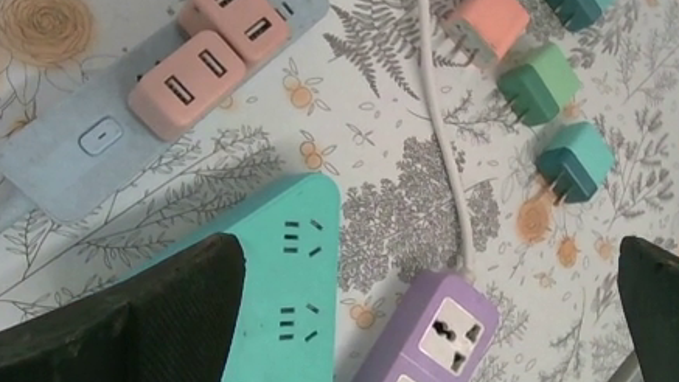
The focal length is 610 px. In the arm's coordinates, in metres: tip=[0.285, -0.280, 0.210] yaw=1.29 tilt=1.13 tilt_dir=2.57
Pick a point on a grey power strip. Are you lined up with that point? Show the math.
Grey power strip: pixel (72, 146)
Where the gripper would land, going straight down: (255, 261)
Offset right in the image ≈ -0.080 m
Offset up in the image ≈ 0.048 m
Image right, in the arm's axes = (cos(yaw), sin(yaw)) = (cos(1.29), sin(1.29)) = (0.277, 0.961)
Image up, in the arm's axes = (-sin(yaw), cos(yaw)) = (-0.961, 0.277)
Move = offset right × image right + offset up × image up = -0.080 × (0.277, 0.961) + 0.048 × (-0.961, 0.277) = (-0.068, -0.064) m
Goal = tip + move = (0.285, -0.280) + (-0.068, -0.064) = (0.217, -0.344) m
Distance to move = √((-0.068)² + (-0.064)²) = 0.093 m
Lined up (within 0.02 m)? 0.093 ≥ 0.02, so no
